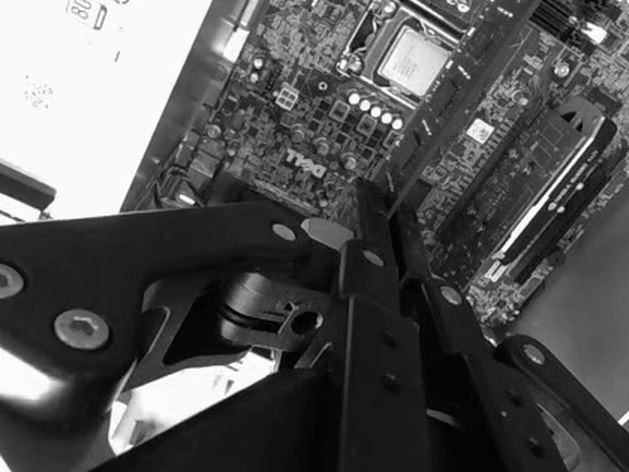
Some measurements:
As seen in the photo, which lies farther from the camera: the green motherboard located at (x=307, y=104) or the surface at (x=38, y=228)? the green motherboard located at (x=307, y=104)
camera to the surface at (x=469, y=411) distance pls approximately 9.1cm
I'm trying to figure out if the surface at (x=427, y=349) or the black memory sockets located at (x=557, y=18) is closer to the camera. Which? the surface at (x=427, y=349)
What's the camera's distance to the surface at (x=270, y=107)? approximately 35.2cm
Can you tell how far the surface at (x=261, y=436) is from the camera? approximately 7.4cm
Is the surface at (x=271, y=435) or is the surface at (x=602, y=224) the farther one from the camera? the surface at (x=602, y=224)
